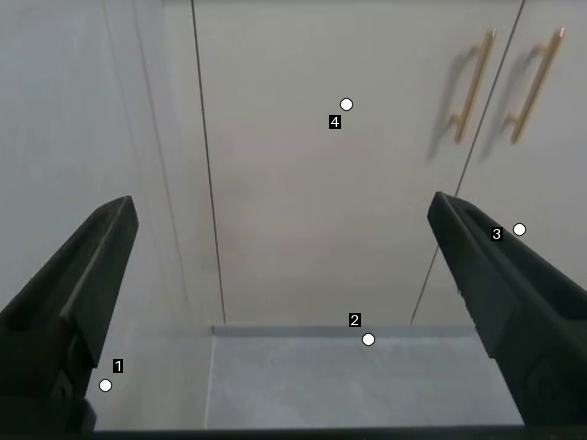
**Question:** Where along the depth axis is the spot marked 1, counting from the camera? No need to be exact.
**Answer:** 31 cm

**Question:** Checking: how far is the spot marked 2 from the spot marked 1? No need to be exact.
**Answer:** 72 cm

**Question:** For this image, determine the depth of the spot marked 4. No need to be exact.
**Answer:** 55 cm

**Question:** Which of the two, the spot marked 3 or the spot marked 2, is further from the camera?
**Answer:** the spot marked 2

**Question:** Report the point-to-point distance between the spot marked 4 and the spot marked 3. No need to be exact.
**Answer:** 40 cm

